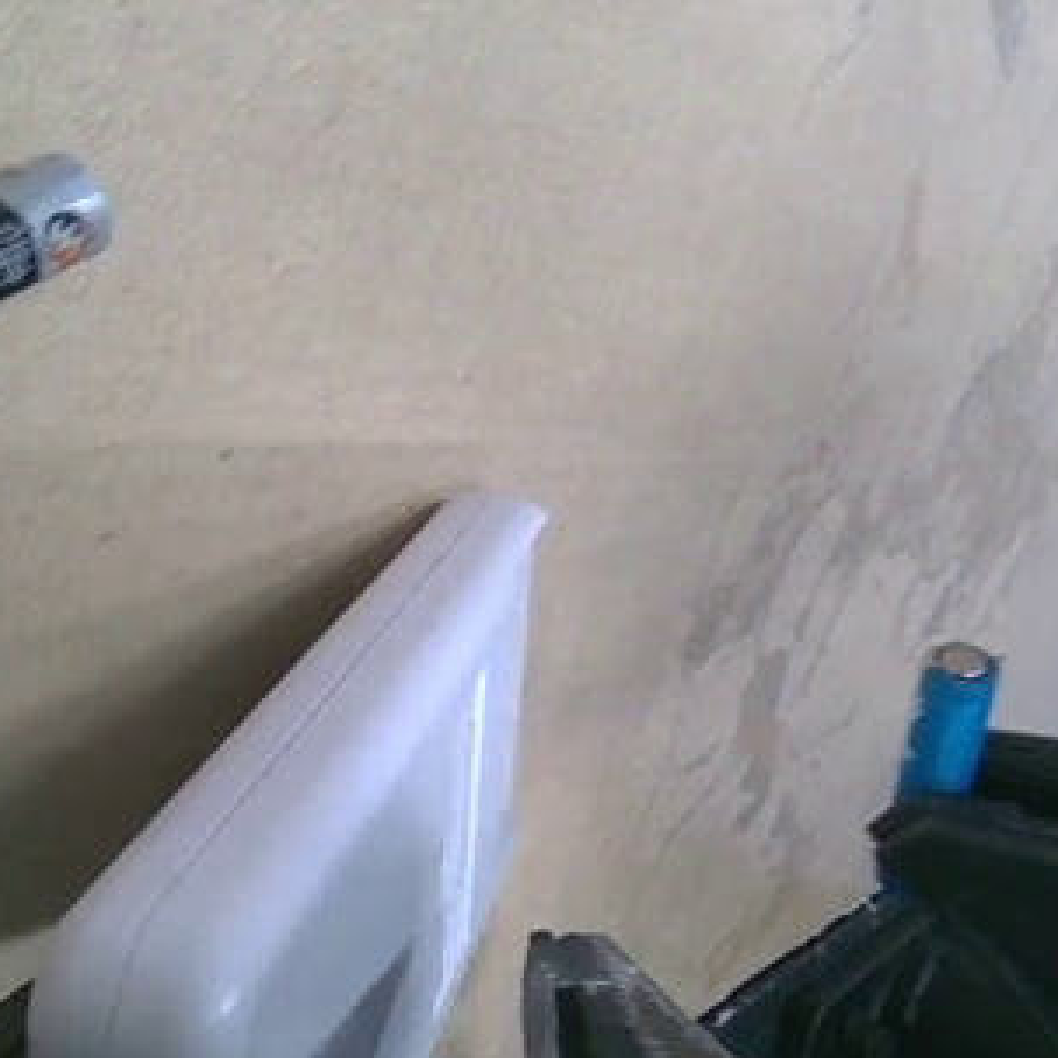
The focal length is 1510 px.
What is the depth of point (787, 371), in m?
0.303
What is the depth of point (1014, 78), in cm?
36.1
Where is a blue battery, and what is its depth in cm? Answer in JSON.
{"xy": [961, 672], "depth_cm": 20.1}
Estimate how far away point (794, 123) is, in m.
0.273
